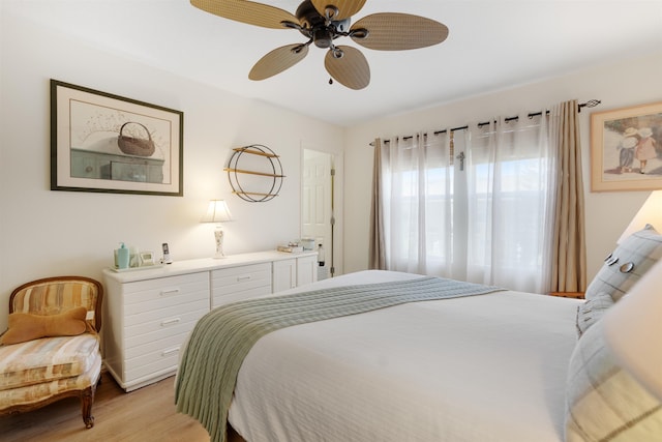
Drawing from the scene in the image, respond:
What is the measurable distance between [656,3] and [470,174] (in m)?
1.74

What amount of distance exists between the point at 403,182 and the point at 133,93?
116 inches

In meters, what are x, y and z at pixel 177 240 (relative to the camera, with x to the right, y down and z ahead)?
(-1.45, 0.19, 2.84)

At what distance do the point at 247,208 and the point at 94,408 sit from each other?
2.09 meters

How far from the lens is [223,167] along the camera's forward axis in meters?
3.18

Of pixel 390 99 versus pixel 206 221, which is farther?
pixel 390 99

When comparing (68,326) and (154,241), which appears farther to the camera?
(154,241)

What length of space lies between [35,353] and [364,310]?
1885 mm

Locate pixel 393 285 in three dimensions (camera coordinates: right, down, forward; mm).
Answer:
(437, 448, 2104)

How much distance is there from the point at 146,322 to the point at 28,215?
1.08 metres

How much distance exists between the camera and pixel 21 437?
1.69 meters

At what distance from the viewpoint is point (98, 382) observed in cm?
224

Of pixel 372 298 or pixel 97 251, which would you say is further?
pixel 97 251

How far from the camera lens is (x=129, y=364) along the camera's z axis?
2.12 meters

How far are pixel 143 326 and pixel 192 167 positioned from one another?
1.50m

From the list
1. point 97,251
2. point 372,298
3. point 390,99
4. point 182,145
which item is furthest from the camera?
point 390,99

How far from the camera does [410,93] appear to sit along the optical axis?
10.6ft

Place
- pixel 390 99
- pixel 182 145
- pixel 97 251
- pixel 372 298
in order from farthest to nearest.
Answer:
pixel 390 99 > pixel 182 145 > pixel 97 251 > pixel 372 298

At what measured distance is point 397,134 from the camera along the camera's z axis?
3.95 meters

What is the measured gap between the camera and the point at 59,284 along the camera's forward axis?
2.14 metres

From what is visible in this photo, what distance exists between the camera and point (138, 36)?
220cm

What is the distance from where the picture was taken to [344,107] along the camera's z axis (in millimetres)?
3680

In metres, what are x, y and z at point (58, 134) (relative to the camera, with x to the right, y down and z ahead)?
(-1.97, -0.63, 2.17)
